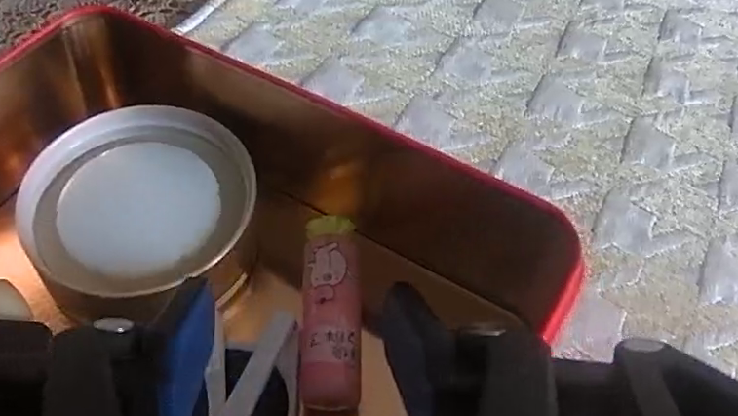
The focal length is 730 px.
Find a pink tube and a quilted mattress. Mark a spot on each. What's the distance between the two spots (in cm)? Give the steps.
Pink tube: at (330, 321), depth ≈ 19.4 cm
Quilted mattress: at (659, 67), depth ≈ 30.2 cm
Gap across the image ≈ 17.4 cm
Depth gap = 30.2 − 19.4 = 10.8 cm
Total distance = √(gap across the image² + depth gap²) = √(17.4² + 10.8²) = 20.5 cm
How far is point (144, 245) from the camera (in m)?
0.210
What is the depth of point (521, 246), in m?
0.181
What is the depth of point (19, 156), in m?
0.245
